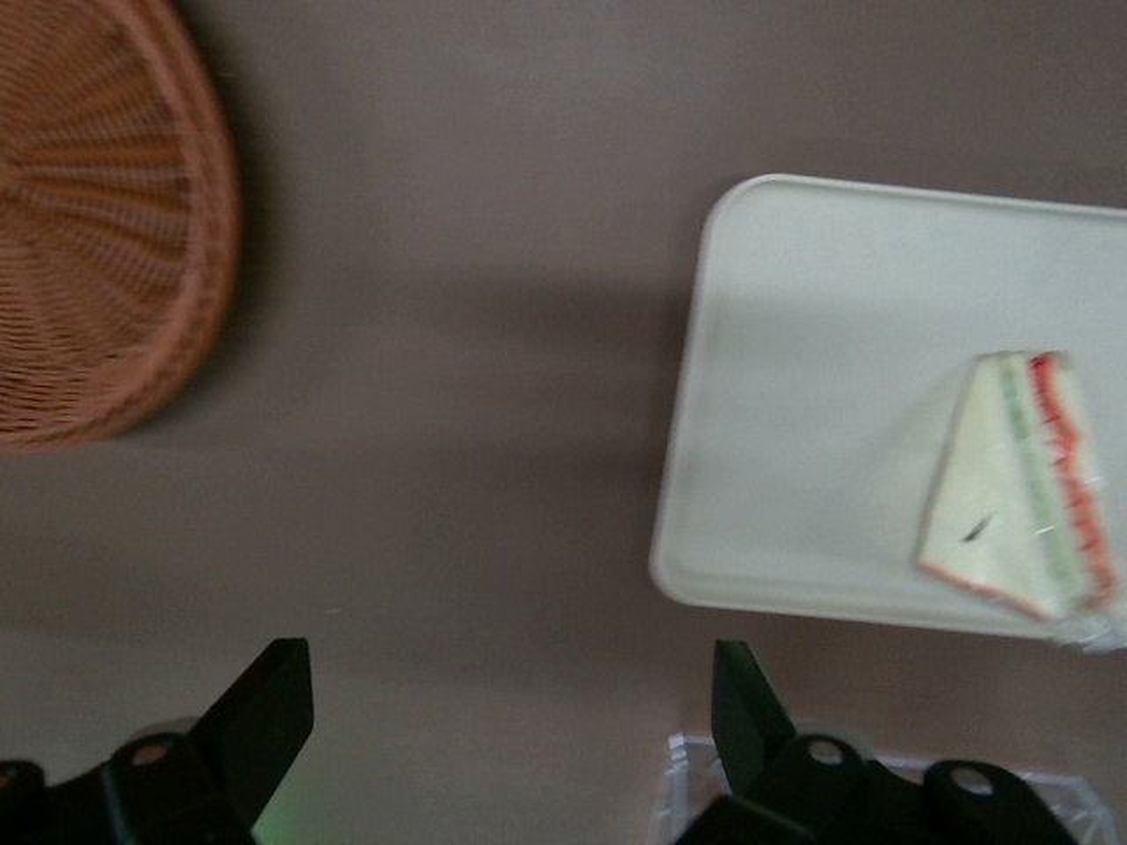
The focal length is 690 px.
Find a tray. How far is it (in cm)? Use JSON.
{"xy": [809, 352], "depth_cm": 39.3}
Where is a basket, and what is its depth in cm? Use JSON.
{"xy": [88, 229], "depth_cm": 37.2}
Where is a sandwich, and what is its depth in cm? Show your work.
Location: (1022, 493)
Endpoints: (1004, 603), (1073, 374)
Apparent size = sqrt((1073 - 1004)^2 + (603 - 374)^2) = 239 px
Actual size ≈ 13.3 cm
Depth = focal length * actual size / apparent size = 690 * 13.3 / 239 = 38.4 cm
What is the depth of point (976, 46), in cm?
33.5
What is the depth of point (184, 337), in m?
0.35
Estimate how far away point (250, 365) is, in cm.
41.0
